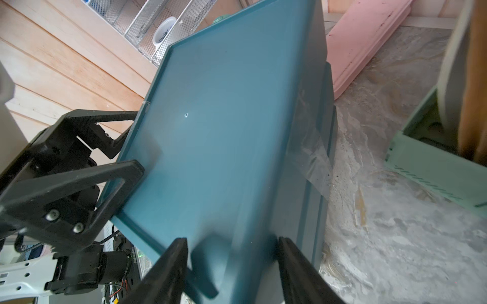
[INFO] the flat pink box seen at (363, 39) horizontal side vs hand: right
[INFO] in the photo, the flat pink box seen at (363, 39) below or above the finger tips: above
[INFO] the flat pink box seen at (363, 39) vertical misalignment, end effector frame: 4.6 in up
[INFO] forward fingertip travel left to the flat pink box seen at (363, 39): 11.0 in
